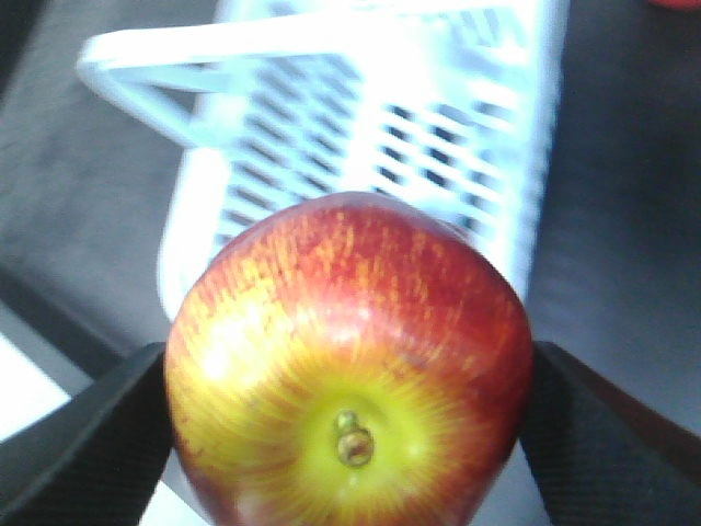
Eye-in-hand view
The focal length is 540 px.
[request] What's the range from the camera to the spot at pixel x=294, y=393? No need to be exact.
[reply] Approx. 9 cm.
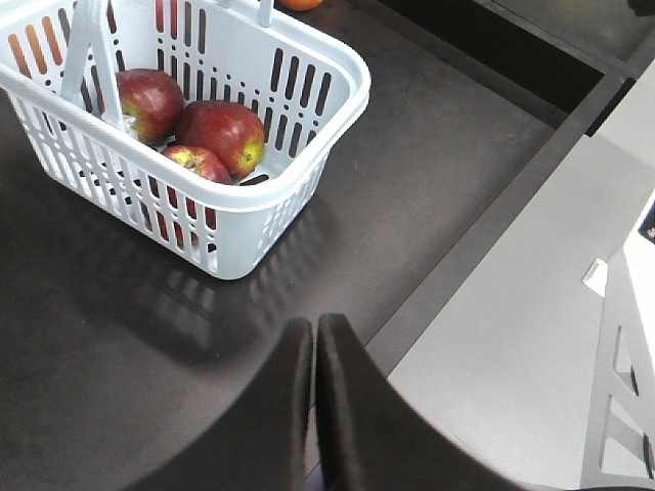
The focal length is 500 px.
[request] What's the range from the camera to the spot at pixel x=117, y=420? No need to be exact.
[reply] Approx. 37 cm.
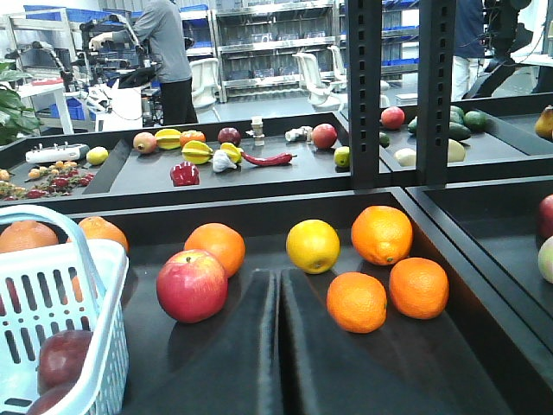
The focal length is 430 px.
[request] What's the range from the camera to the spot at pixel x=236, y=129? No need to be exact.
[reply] Approx. 160 cm.
